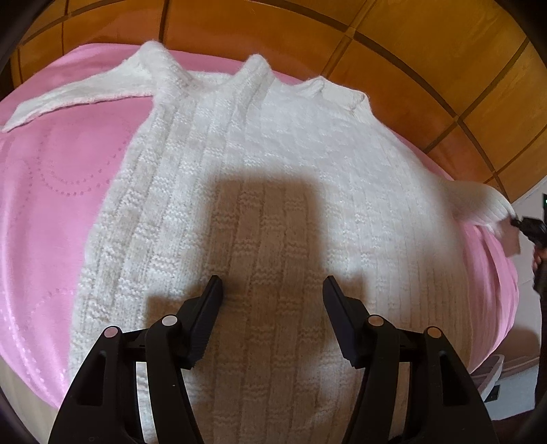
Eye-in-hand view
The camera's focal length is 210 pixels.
Depth of the surface at (334,215) from the viewer? Answer: Depth: 18.9 cm.
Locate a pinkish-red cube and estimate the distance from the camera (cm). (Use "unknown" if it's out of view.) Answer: unknown
Point to a white knitted sweater, then give the depth in cm. (Use "unknown" if it's out of view.) Answer: (274,164), 19.5 cm
Any idea how far the surface at (218,254) is from the surface at (213,263)? Answer: The distance is about 0.7 cm.
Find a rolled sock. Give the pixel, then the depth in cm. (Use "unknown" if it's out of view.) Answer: unknown
